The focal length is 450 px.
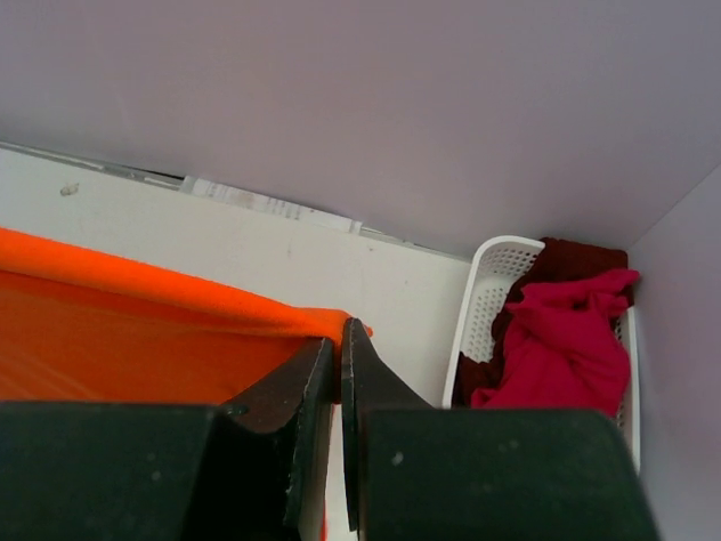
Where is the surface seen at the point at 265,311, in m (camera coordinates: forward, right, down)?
(0.145, -0.031, 0.013)

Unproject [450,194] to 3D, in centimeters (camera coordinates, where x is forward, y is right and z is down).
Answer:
(68.4, 13.7, -11.6)

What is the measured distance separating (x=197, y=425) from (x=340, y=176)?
27.34 inches

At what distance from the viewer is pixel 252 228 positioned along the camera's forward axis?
737mm

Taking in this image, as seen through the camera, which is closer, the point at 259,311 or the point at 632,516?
the point at 632,516

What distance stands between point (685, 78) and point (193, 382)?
1.870 ft

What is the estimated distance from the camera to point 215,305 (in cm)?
14.8

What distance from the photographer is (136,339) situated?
0.157 meters

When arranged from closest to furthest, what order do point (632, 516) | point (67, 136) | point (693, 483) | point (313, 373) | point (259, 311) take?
point (632, 516)
point (313, 373)
point (259, 311)
point (693, 483)
point (67, 136)

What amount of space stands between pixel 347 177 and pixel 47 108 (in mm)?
504

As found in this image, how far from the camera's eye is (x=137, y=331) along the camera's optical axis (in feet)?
0.514

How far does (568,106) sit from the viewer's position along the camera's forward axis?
0.529m

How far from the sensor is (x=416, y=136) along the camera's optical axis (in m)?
0.614

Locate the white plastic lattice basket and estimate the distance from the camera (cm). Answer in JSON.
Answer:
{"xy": [483, 300], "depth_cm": 70.8}

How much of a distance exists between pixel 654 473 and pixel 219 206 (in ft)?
2.349

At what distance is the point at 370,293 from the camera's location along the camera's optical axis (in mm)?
696

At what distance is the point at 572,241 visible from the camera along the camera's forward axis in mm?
703

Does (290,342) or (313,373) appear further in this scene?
(290,342)
